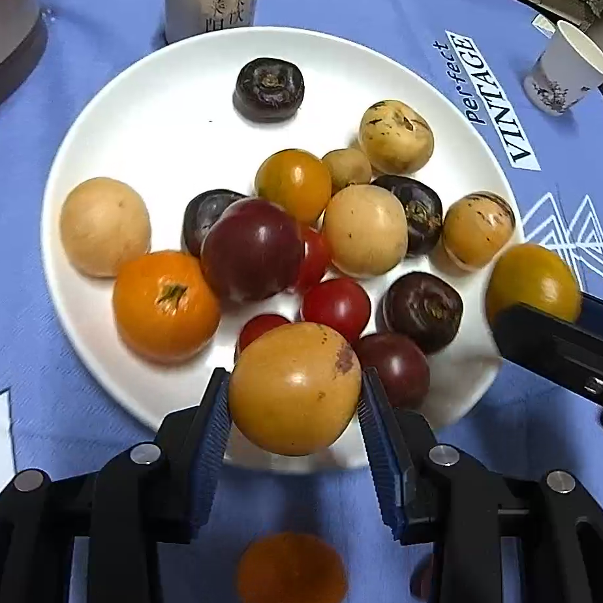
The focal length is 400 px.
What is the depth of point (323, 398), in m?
0.10
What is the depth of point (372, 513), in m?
0.18
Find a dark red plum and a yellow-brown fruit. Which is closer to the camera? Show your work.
Dark red plum: at (252, 258), depth ~ 14.3 cm
Yellow-brown fruit: at (295, 388), depth ~ 10.2 cm
Depths: 10.2 < 14.3
Closer to the camera: yellow-brown fruit
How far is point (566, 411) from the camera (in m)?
0.22
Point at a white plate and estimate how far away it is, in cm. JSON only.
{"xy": [138, 108], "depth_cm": 20.6}
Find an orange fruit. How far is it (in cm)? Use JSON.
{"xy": [292, 577], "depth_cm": 13.2}
